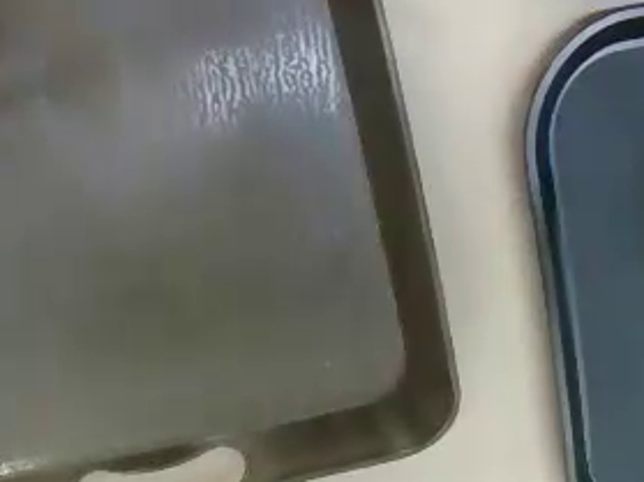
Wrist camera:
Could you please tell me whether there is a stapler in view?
No, there isn't.
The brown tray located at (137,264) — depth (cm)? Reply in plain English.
The depth of the brown tray located at (137,264) is 35.5 centimetres.
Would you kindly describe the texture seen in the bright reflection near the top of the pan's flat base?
A rippled, bumpy texture
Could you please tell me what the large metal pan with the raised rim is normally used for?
Baking or roasting food
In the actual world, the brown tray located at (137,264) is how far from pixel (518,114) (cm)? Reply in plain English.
The straight-line distance between the brown tray located at (137,264) and pixel (518,114) is 17.7 centimetres.
